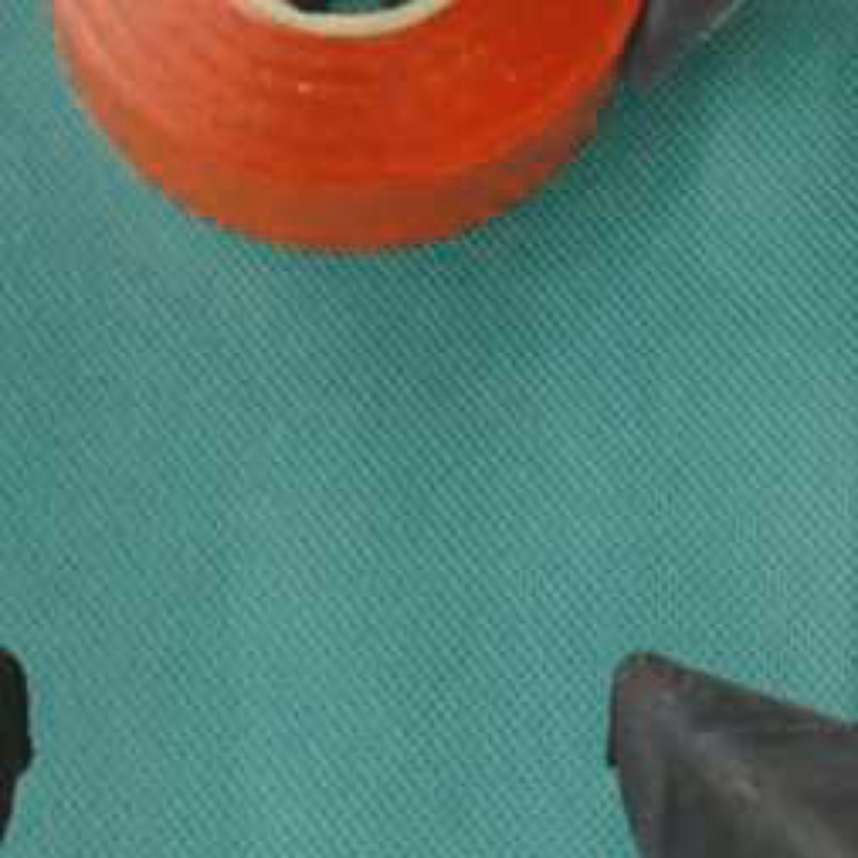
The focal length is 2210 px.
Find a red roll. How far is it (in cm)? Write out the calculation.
Pixel: (405, 123)
Endpoints: (55, 16), (635, 16)
Size in the image = 635 - 55 = 580 px
True size ≈ 6.5 cm
Distance = focal length * true size / size in the image = 2210 * 6.5 / 580 = 24.8 cm
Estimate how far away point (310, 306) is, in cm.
26.9
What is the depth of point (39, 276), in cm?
26.8
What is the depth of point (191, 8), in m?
0.246
